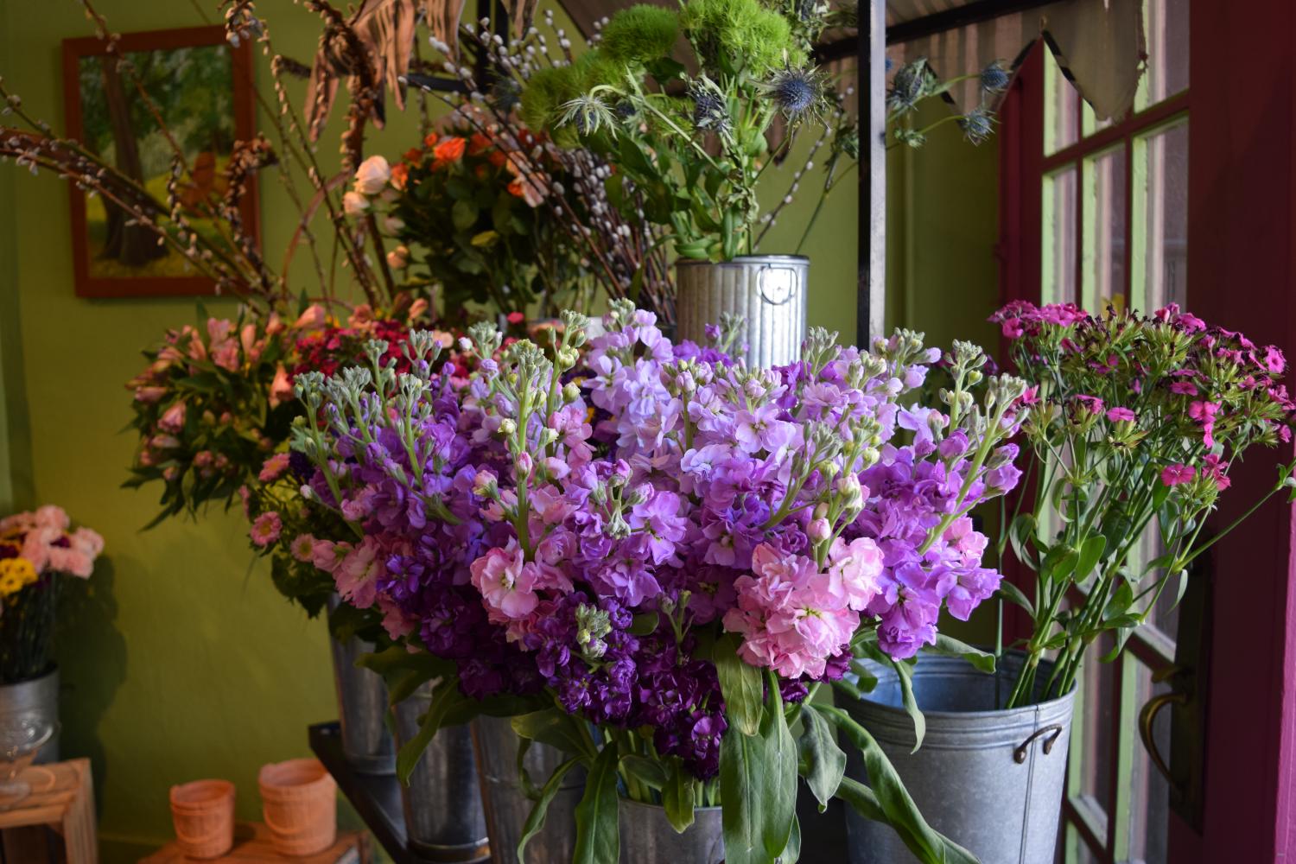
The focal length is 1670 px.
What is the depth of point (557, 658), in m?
1.369
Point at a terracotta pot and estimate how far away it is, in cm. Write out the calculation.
Pixel: (298, 806)
Opposite edges: (289, 759), (310, 854)
Span in the image = √((310 − 289)² + (854 − 759)²) = 97 px
Actual span ≈ 15.5 cm
Distance = focal length × actual span ÷ span in the image = 1670 × 15.5 ÷ 97 = 266.9 cm
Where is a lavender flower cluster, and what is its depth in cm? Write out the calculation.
Pixel: (656, 511)
Opposite edges: (293, 547), (1013, 479)
Span in the image = √((1013 − 293)² + (547 − 479)²) = 723 px
Actual span ≈ 60.0 cm
Distance = focal length × actual span ÷ span in the image = 1670 × 60.0 ÷ 723 = 138.6 cm
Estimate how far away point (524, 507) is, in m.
1.389
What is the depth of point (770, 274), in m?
1.621
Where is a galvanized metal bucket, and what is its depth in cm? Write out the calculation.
Pixel: (362, 708)
Opposite edges: (336, 594), (376, 773)
Span in the image = √((376 − 336)² + (773 − 594)²) = 183 px
Actual span ≈ 20.8 cm
Distance = focal length × actual span ÷ span in the image = 1670 × 20.8 ÷ 183 = 189.8 cm
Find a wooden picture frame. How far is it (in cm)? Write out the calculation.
Pixel: (119, 130)
Opposite edges: (124, 295), (179, 28)
Span in the image = √((179 − 124)² + (295 − 28)²) = 273 px
Actual span ≈ 49.4 cm
Distance = focal length × actual span ÷ span in the image = 1670 × 49.4 ÷ 273 = 302.2 cm
